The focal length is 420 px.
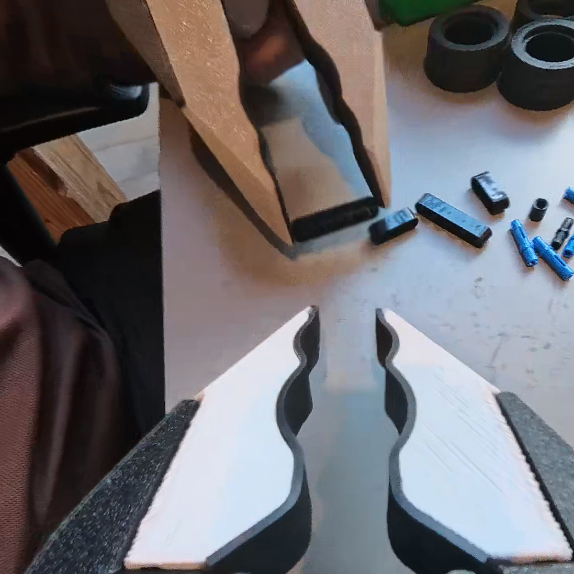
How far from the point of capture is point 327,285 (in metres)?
0.198

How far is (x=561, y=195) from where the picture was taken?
196 mm

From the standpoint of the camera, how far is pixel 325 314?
0.623ft

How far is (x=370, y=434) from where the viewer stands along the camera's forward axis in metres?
0.155

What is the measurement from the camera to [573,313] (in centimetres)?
16.2

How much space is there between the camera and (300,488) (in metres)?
0.069

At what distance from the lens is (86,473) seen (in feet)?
0.752

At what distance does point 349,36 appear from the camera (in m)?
0.177

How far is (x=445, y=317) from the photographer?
175 millimetres

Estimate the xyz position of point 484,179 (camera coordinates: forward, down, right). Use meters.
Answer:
(0.201, -0.050, 0.097)
